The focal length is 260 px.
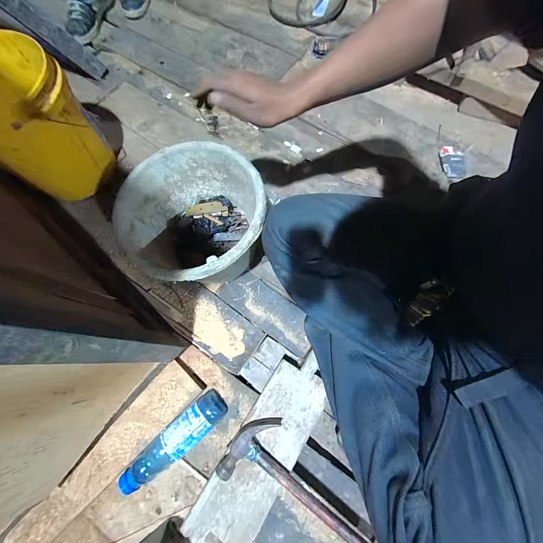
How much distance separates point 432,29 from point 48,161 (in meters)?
0.75

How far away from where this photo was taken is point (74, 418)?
0.36 meters

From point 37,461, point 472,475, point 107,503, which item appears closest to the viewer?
point 472,475

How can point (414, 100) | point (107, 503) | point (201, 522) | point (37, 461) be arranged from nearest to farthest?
point (37, 461) < point (201, 522) < point (107, 503) < point (414, 100)

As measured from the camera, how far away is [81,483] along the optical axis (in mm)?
461

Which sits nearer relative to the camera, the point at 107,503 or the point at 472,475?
the point at 472,475

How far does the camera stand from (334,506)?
1.589ft

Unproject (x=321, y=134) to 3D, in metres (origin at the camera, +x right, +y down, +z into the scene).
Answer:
(0.147, -0.399, 0.749)

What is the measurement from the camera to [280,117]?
38.6 cm

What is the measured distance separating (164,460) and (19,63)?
0.93 metres

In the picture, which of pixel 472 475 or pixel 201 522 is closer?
pixel 472 475

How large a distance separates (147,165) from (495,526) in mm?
738

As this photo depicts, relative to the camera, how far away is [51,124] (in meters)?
0.53

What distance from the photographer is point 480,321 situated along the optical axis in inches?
15.67

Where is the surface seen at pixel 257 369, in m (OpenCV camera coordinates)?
(-0.030, 0.215, 0.562)

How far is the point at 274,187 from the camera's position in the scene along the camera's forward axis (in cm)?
69.8

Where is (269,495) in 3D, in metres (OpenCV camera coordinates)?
(-0.004, 0.393, 0.449)

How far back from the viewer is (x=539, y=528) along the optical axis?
0.29m

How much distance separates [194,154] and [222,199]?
12.9cm

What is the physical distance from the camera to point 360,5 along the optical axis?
2.814ft

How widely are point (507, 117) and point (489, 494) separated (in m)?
0.86

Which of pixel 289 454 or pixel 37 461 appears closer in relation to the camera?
pixel 37 461

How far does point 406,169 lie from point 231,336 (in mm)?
650
